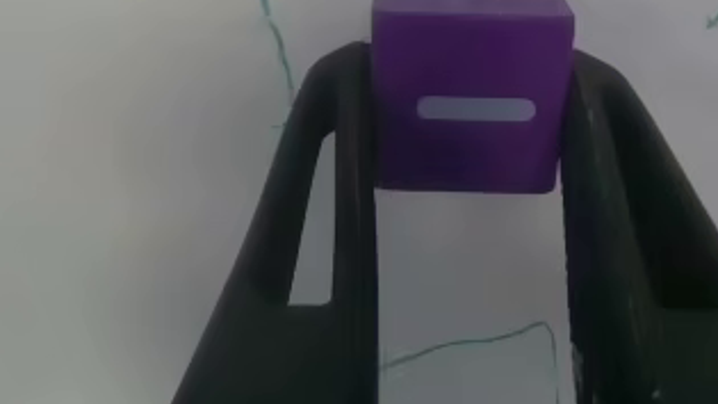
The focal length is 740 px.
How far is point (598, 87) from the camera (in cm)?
10.9
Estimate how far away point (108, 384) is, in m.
0.171
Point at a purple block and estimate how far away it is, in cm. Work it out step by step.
Location: (470, 87)
Opposite edges: (376, 85), (567, 91)
Span in pixels = √((567 - 376)² + (91 - 85)²) = 191 px
True span ≈ 2.8 cm
Distance from the camera = focal length × true span / span in pixels = 740 × 2.8 / 191 = 10.8 cm
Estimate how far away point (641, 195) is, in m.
0.095
